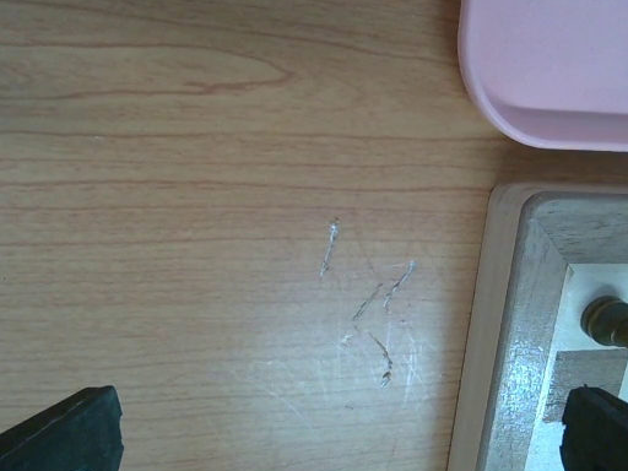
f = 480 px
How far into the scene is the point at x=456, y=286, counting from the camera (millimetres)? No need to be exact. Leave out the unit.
179
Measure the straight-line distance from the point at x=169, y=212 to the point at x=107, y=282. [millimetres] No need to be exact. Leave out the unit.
32
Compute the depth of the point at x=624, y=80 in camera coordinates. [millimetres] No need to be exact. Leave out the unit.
162
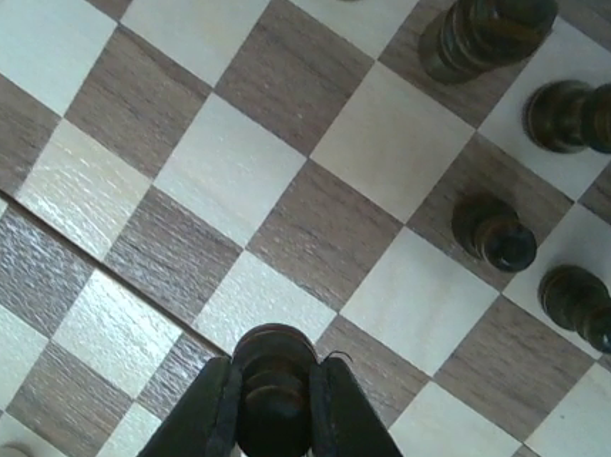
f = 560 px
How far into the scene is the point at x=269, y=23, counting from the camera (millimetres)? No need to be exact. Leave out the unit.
138
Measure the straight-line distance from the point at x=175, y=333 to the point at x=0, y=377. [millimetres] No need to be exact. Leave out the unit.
58
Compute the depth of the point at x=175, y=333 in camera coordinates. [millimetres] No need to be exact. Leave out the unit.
157
